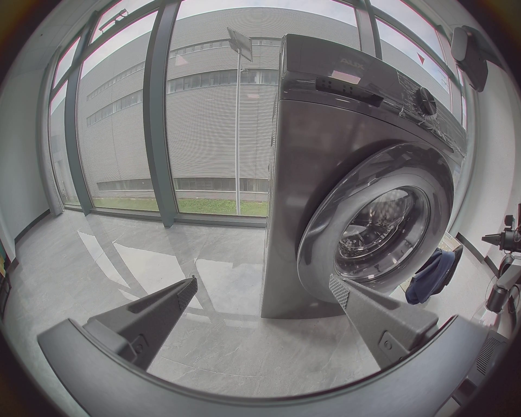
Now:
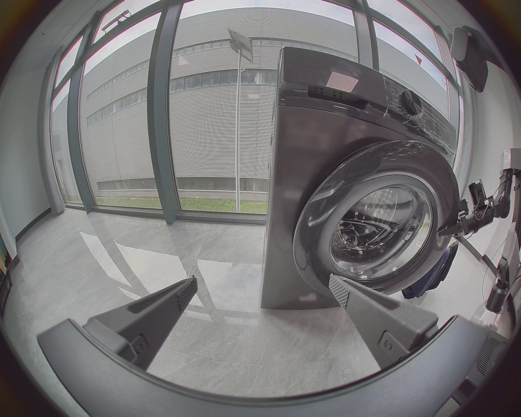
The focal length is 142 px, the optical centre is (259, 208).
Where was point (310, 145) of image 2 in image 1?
[316, 144]
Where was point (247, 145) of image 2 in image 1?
[247, 147]
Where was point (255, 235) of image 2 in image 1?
[256, 238]
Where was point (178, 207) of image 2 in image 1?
[176, 210]
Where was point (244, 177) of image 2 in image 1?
[244, 178]
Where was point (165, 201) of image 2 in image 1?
[162, 204]
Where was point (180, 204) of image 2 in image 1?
[178, 206]
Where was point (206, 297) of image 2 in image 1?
[206, 302]
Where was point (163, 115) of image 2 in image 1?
[162, 116]
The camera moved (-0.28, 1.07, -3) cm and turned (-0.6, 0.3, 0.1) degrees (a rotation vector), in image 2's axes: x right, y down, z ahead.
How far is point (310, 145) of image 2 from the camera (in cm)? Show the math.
Same point in image 1: (316, 144)
Lens distortion: too large to triangulate
Depth by eye ≈ 24.0 cm
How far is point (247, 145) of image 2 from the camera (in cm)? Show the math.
Same point in image 1: (247, 147)
Lens distortion: small
With the camera's turn undone = (247, 147) rotated by (0.6, -0.3, -0.1) degrees = (246, 145)
Disparity in x = 246 − 247 = -1 px, too small to triangulate
Depth by eye ≈ 94.3 cm
